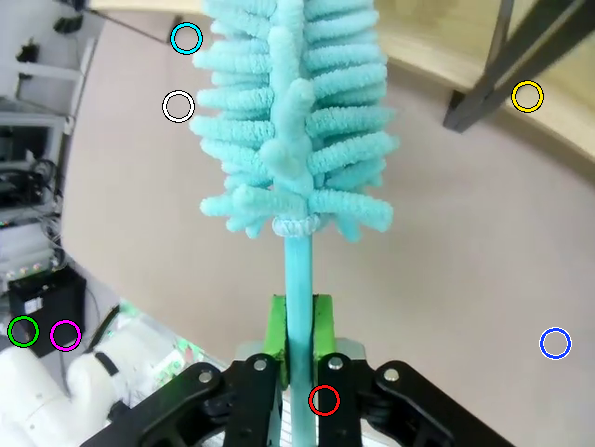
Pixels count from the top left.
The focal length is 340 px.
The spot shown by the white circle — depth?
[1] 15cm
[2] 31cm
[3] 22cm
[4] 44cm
4
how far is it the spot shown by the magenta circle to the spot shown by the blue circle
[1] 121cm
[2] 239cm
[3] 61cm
2
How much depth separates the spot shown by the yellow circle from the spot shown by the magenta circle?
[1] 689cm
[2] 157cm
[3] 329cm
2
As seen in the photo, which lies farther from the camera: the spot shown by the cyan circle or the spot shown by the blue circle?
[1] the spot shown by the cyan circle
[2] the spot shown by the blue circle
1
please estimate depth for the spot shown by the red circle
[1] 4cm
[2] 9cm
2
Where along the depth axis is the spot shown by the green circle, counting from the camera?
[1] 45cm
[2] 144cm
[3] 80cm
2
